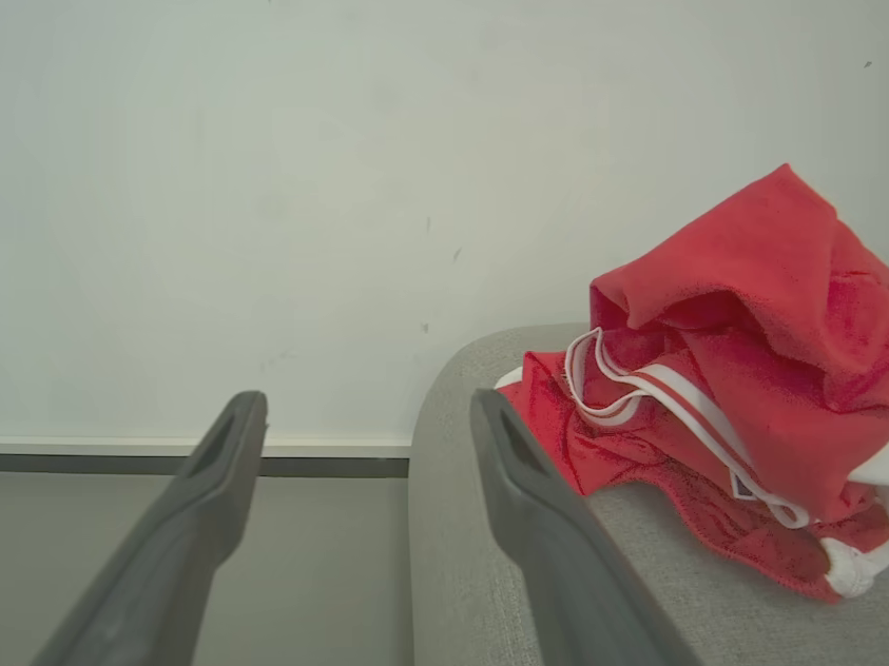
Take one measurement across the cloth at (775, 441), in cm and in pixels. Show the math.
True size ~ 16.4 cm
Endpoints: (642, 257), (873, 576)
Size in the image = sqrt((873 - 642)**2 + (576 - 257)**2) = 394 px
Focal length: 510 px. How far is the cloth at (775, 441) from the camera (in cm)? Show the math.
Depth = focal length * true size / size in the image = 510 * 16.4 / 394 = 21.2 cm
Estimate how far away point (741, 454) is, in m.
0.214
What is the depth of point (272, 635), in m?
0.577
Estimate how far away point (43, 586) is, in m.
0.630
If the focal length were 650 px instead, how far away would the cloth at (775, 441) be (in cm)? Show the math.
Depth = focal length * true size / size in the image = 650 * 16.4 / 394 = 27.1 cm
